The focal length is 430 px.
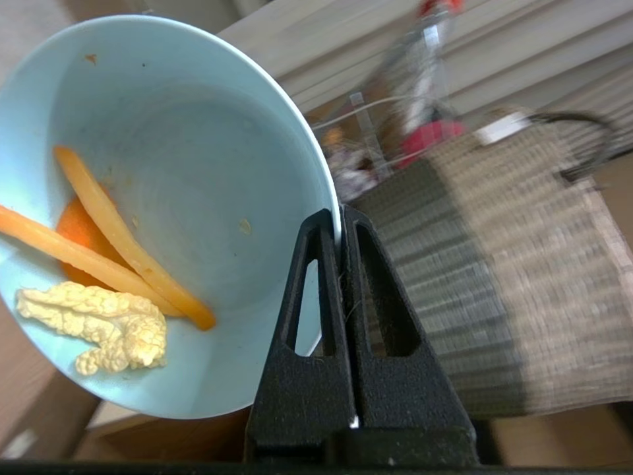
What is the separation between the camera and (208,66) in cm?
13.6

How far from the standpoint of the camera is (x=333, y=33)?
57.01 inches

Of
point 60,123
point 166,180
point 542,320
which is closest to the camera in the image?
point 60,123

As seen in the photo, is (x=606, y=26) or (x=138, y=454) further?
(x=606, y=26)

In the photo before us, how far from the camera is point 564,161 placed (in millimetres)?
518

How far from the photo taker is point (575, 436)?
73.4 cm

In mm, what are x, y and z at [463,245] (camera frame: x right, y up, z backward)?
(182, -9, -533)

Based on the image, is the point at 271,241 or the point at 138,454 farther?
the point at 138,454

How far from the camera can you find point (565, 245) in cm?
50.1

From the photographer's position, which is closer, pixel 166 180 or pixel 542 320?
pixel 166 180

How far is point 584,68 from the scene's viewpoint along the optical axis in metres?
1.40

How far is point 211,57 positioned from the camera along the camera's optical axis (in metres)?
0.13

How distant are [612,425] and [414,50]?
82.3cm

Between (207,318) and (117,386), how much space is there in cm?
4.4

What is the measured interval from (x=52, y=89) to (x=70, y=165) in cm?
3.2

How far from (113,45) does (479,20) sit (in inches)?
58.82

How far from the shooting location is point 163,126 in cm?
16.4

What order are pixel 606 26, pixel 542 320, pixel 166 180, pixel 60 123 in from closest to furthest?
1. pixel 60 123
2. pixel 166 180
3. pixel 542 320
4. pixel 606 26

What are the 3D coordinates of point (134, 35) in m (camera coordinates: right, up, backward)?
(-0.055, 0.061, -0.125)

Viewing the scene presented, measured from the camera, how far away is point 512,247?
515 millimetres

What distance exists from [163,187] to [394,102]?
98.1 centimetres

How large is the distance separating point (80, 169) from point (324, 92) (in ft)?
4.79

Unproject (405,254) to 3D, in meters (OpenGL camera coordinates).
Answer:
(0.116, -0.023, -0.567)
